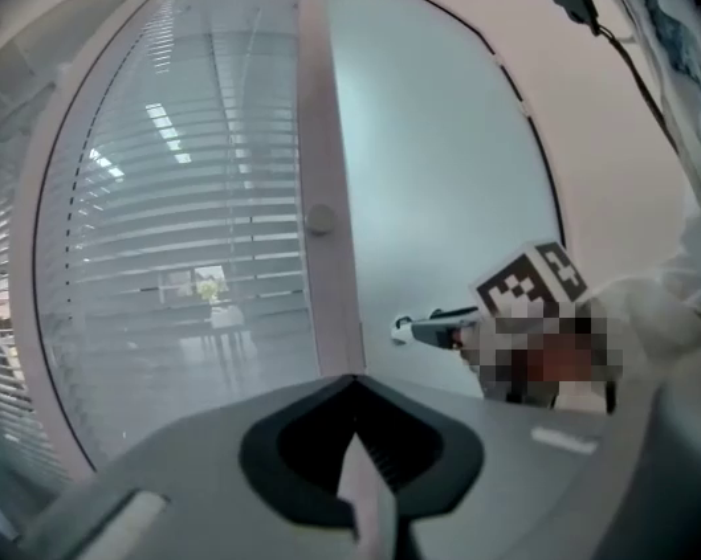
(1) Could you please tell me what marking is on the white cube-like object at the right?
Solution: It has black-and-white square patterns that look like fiducial markers.
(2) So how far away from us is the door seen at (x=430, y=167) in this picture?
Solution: ~27.5 cm.
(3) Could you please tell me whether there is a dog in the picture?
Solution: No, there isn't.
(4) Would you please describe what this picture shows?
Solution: A wide-angle view from a gripper shows a pale framed panel beside glass with horizontal blinds, while another hand-held device with patterned markers reaches toward a handle on the right.
